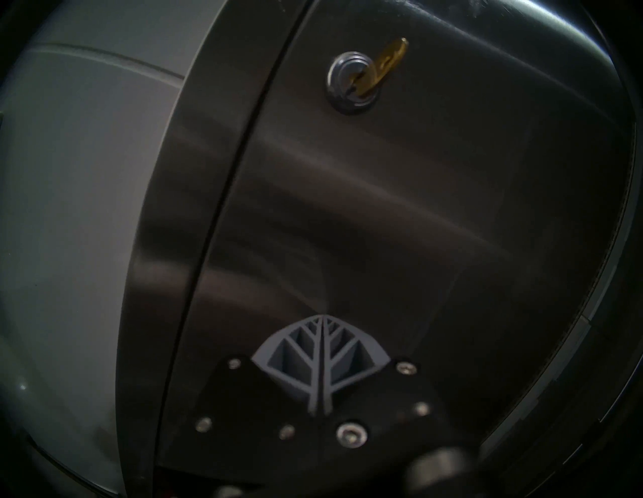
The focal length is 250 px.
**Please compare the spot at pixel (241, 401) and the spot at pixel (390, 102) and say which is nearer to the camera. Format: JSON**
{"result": "spot at pixel (241, 401)"}

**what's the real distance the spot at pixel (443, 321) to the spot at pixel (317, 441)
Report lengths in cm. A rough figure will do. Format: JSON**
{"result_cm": 13}

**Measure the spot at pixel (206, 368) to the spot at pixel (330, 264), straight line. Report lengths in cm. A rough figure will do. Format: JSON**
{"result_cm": 9}

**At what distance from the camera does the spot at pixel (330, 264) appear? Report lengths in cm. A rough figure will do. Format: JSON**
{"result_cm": 11}

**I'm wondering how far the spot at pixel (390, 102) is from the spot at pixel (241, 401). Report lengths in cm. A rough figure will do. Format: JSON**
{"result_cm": 12}

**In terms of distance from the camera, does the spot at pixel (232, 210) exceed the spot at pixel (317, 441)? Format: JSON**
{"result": true}

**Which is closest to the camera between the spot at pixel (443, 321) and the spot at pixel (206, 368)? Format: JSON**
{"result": "spot at pixel (206, 368)"}

